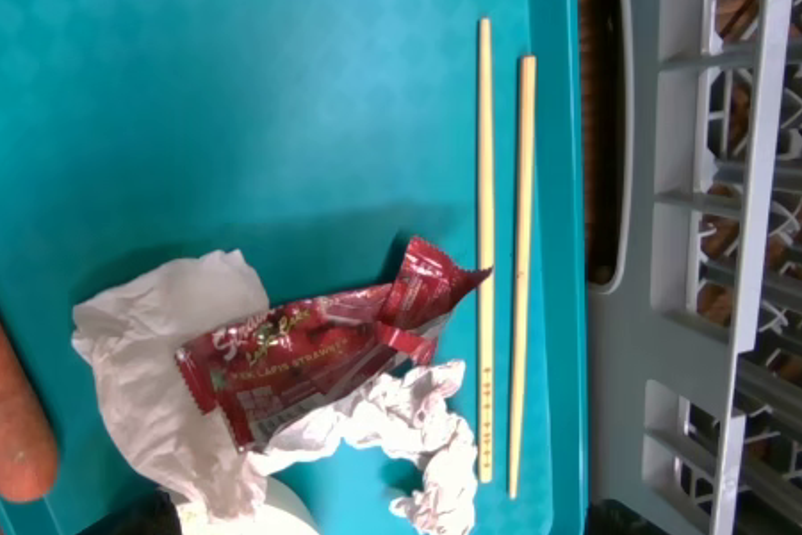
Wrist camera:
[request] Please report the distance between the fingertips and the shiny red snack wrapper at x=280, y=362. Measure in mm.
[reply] approximately 165 millimetres
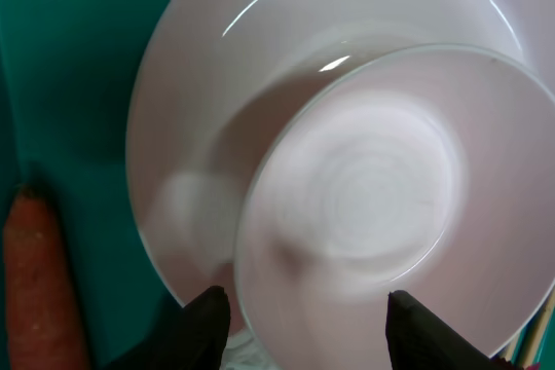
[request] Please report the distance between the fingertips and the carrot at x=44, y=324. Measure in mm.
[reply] approximately 94 millimetres
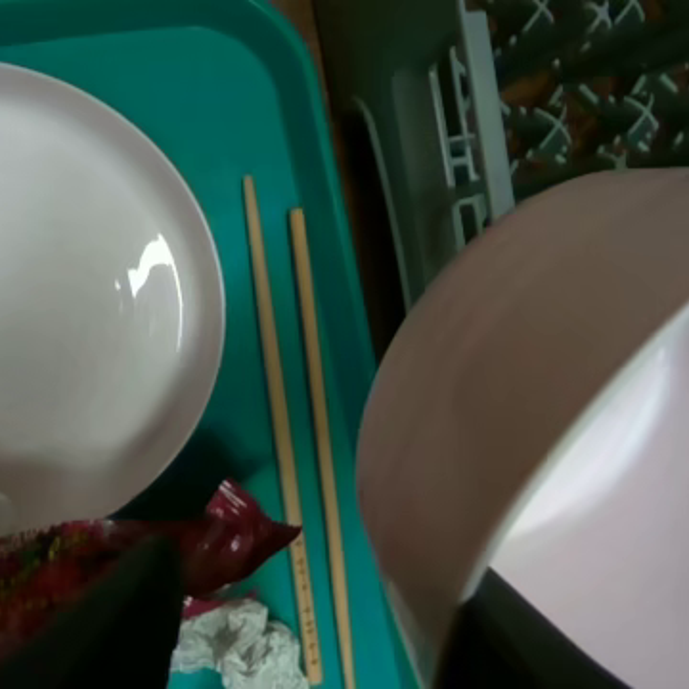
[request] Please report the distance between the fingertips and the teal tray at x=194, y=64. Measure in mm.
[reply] approximately 236 millimetres
